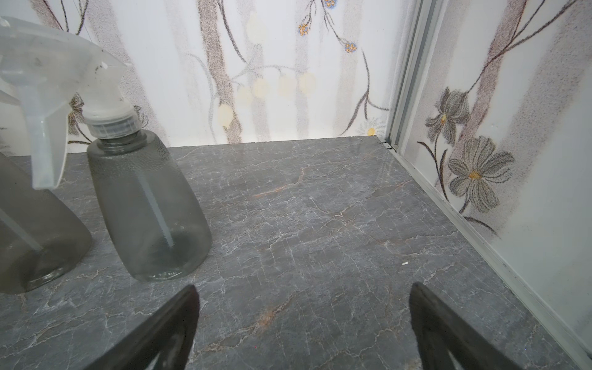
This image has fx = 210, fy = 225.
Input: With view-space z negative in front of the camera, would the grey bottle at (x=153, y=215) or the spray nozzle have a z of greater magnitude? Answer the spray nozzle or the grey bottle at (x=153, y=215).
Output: The grey bottle
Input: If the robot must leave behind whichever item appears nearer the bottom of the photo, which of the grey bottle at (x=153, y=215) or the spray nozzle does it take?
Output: The spray nozzle
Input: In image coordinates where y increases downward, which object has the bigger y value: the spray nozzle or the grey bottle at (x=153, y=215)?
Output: The grey bottle
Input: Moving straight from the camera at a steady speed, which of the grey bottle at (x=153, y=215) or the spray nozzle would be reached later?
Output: The grey bottle
